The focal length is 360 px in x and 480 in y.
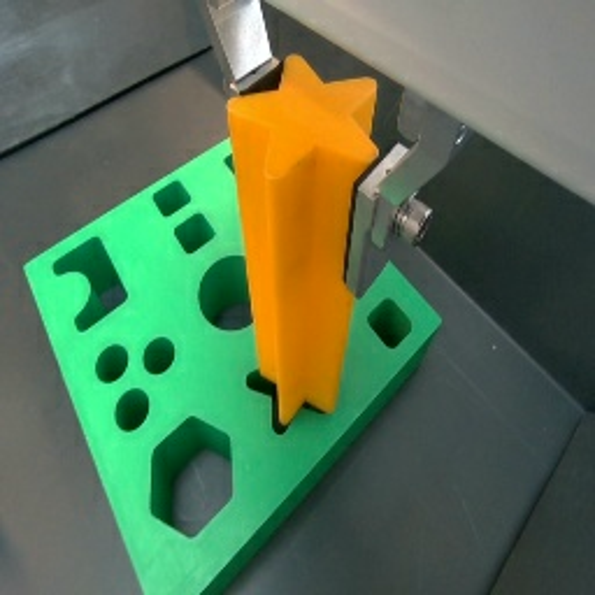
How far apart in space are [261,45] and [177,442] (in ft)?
0.613

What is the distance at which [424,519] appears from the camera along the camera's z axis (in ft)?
0.828

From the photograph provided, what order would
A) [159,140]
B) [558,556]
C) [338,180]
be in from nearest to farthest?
[338,180] < [558,556] < [159,140]

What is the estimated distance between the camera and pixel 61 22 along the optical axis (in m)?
0.426

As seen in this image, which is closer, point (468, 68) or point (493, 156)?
point (468, 68)

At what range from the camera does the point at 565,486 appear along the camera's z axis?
250 mm

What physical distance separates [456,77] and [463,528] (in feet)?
0.822

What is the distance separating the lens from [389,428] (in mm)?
280

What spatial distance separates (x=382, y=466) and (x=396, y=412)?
1.38 inches

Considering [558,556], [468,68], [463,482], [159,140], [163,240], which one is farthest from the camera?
[159,140]

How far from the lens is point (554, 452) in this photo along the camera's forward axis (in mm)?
275

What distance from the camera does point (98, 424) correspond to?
0.739 ft

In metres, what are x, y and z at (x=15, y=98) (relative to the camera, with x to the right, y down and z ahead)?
(-0.314, -0.170, 0.409)

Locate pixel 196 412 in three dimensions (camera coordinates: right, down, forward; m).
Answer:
(-0.060, 0.055, 0.230)

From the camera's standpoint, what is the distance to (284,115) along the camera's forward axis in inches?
4.89

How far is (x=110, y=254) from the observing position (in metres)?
0.285

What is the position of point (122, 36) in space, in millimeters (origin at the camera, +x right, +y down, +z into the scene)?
(-215, -250, 457)

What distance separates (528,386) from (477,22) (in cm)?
29.8

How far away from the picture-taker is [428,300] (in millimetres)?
333

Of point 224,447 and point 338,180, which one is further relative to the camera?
point 224,447

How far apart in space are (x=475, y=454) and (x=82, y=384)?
0.929 feet

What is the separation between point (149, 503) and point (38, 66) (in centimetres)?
41.7
